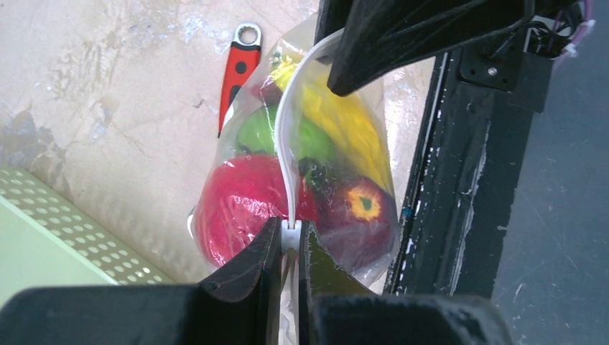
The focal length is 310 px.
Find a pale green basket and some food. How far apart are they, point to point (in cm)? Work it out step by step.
Pale green basket: at (52, 223), depth ≈ 27.7 cm
Food: at (358, 206), depth ≈ 18.9 cm
Gap in the image plane ≈ 26.4 cm
Depth gap = 27.7 - 18.9 = 8.8 cm
Distance = √(gap in the image plane² + depth gap²) = √(26.4² + 8.8²) = 27.8 cm
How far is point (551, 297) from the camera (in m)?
0.36
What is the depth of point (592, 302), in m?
0.37
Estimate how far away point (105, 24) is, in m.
0.34
